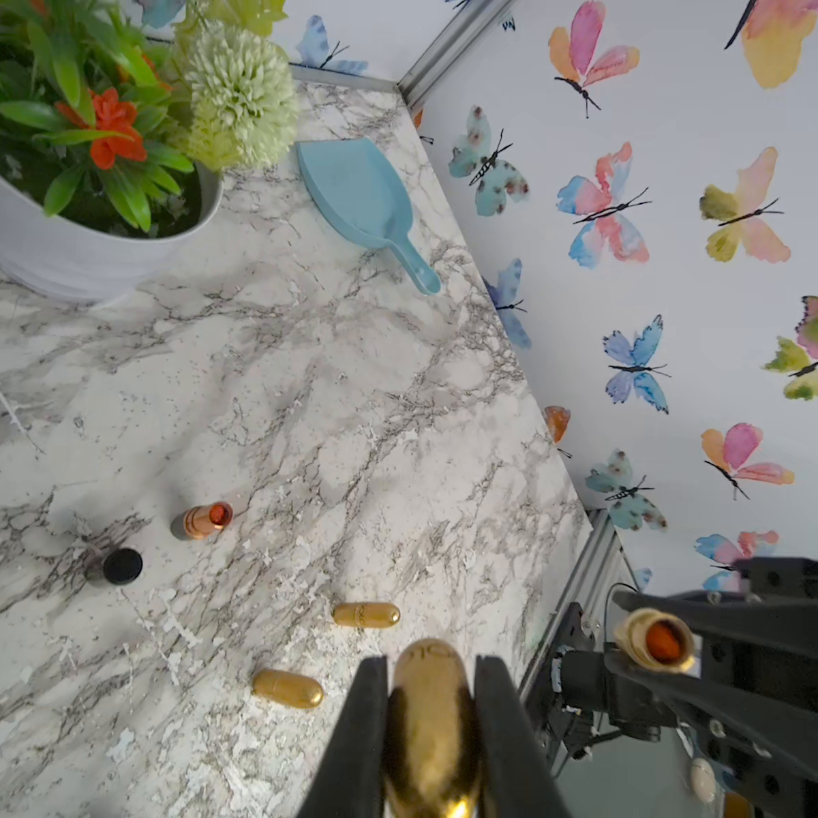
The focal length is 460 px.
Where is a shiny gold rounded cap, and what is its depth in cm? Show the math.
Position in the image: (431, 742)
Opposite edges: (386, 728), (478, 728)
Size in pixels = 478 - 386 = 92 px
Actual size ≈ 1.4 cm
Distance from the camera = focal length * actual size / size in pixels = 460 * 1.4 / 92 = 7.0 cm
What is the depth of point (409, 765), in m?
0.067
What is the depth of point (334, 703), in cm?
37.7
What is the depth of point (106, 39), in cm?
18.1
